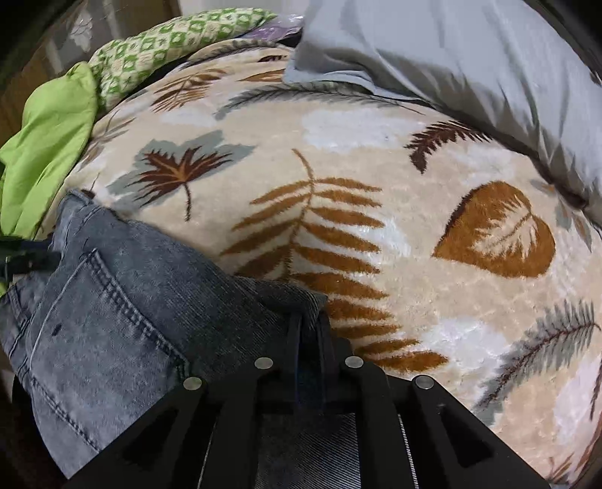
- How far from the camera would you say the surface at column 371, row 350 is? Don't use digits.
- one hundred eighteen millimetres
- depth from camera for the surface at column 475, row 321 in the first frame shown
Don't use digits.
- one hundred nineteen millimetres
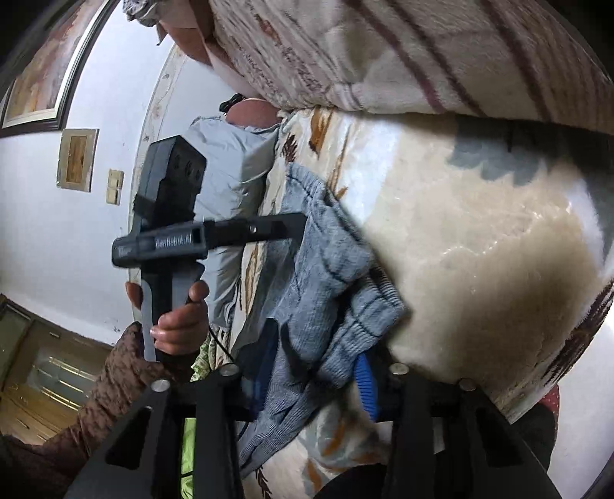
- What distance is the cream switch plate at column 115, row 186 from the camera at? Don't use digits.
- seven hundred seventy-six millimetres
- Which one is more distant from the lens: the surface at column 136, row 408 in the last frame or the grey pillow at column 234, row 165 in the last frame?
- the grey pillow at column 234, row 165 in the last frame
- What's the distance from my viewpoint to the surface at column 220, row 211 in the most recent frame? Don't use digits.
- five hundred eighty-nine millimetres
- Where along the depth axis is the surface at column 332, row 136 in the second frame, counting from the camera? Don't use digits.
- one hundred ninety-seven millimetres
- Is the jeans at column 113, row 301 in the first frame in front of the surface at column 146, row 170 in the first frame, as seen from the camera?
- yep
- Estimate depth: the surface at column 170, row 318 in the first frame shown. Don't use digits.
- one hundred eight millimetres
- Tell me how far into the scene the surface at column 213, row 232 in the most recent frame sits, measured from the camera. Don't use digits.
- one hundred thirty-seven millimetres
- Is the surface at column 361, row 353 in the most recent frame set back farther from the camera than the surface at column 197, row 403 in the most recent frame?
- yep
